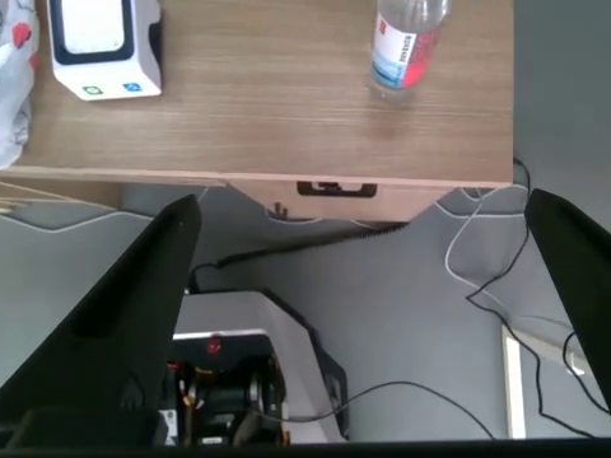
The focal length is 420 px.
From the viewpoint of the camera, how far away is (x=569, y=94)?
119.2 centimetres

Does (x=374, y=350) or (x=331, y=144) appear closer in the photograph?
(x=331, y=144)

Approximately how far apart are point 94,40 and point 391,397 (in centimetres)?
107.8

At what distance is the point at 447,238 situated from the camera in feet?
3.852

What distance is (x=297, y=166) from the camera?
46.5cm

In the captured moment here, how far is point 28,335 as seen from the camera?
4.015ft

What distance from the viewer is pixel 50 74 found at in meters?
0.504

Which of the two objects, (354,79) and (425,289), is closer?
(354,79)

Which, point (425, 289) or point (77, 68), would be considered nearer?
point (77, 68)

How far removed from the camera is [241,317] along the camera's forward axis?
0.936m

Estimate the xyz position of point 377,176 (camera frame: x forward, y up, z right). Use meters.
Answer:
(0.457, 0.059, 0.081)

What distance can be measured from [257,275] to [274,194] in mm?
533

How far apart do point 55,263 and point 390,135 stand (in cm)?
114.7

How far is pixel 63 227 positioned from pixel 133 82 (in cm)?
95.8

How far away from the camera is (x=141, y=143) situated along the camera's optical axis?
1.589 ft

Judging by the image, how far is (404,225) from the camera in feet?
3.881

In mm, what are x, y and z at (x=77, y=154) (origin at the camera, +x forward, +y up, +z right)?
(491, 86, -262)

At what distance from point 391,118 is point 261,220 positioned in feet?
2.549

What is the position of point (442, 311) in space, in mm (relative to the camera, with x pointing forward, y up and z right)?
(1155, -232, 389)

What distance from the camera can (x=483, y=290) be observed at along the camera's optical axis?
115.1cm

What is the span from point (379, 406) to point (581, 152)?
3.096 ft
